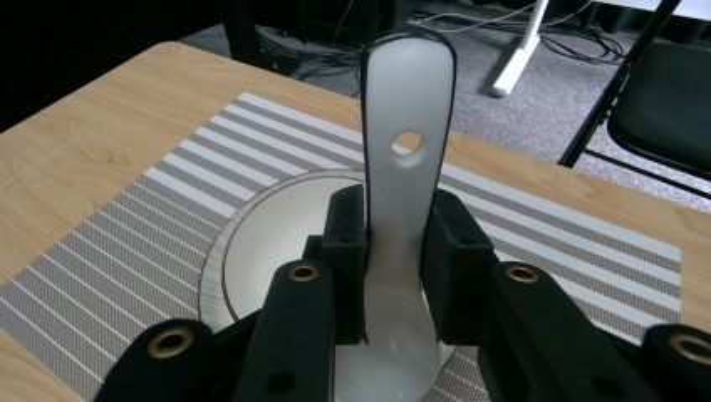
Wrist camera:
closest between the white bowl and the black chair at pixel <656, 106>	the white bowl
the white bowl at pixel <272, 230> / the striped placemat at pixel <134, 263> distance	14 cm
